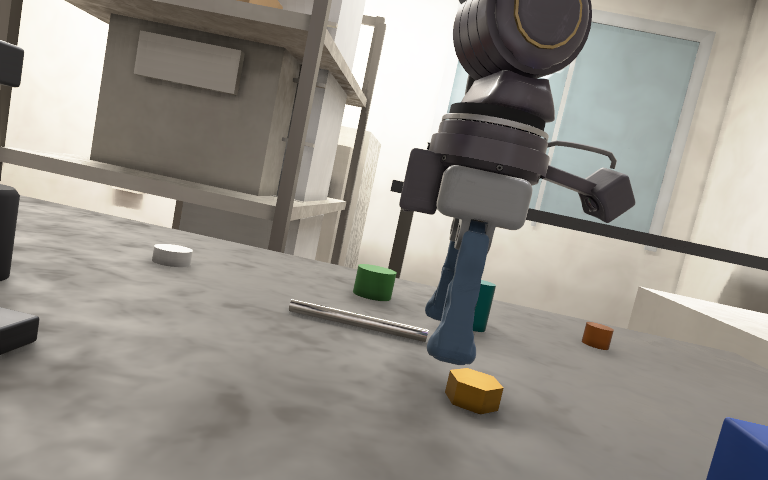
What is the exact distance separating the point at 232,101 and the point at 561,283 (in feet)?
11.632

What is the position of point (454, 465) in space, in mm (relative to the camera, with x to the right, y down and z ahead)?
(31, 98, 215)

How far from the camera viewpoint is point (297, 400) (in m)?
0.245

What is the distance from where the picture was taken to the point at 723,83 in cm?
408.4

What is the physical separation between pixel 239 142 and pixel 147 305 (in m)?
1.291

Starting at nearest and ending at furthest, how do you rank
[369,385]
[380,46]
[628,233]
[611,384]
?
[369,385] < [611,384] < [380,46] < [628,233]

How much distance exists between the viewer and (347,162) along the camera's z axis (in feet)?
9.362

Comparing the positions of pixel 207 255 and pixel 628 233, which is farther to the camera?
pixel 628 233

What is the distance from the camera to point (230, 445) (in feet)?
0.641

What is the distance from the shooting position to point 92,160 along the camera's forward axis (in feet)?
5.189

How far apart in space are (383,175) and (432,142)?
4102mm

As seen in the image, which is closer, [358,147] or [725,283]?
[358,147]

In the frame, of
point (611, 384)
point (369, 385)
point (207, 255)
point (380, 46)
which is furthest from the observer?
point (380, 46)

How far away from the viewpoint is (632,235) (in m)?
2.843

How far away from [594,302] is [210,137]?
148.00 inches

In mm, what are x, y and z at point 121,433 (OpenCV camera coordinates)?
(-100, 74, 188)

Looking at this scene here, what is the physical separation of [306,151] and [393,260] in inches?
54.59

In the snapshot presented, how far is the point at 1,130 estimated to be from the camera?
135.9 centimetres

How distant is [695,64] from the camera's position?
407.2cm

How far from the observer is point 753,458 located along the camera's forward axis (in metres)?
0.186

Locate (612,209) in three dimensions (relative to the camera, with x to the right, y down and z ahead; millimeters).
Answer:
(140, -19, 303)

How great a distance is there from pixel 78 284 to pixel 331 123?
1.655m
